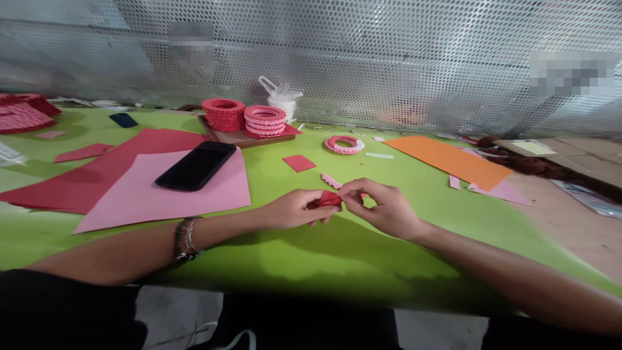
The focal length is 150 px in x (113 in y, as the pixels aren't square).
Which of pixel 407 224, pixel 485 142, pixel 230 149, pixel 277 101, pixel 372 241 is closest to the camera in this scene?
pixel 407 224

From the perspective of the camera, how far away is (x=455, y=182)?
1.217 ft

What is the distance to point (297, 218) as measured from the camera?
0.597 feet

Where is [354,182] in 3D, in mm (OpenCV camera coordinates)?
(54, 13, 172)

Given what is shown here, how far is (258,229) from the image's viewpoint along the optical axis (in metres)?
0.179

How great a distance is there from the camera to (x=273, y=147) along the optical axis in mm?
437

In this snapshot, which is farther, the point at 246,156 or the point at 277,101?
the point at 277,101

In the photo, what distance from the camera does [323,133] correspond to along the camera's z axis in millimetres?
557

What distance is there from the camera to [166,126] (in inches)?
17.92

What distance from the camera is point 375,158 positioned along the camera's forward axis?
1.407ft

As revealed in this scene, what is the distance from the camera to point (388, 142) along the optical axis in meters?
0.529

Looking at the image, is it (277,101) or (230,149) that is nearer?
(230,149)

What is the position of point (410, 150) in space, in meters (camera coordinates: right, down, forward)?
(0.335, -0.101, 0.495)

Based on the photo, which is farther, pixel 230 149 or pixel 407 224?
pixel 230 149

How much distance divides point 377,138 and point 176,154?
0.589 metres

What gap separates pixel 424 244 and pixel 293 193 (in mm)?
168

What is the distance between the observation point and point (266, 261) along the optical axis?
191 millimetres

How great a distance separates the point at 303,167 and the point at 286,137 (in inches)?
6.99

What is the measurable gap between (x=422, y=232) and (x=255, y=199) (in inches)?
9.46

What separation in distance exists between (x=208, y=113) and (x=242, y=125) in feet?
0.291

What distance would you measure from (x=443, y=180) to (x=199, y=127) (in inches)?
26.94

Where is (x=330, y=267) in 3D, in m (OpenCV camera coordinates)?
(0.030, 0.151, 0.189)

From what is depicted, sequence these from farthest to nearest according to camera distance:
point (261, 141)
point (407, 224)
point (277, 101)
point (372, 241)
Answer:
1. point (277, 101)
2. point (261, 141)
3. point (372, 241)
4. point (407, 224)
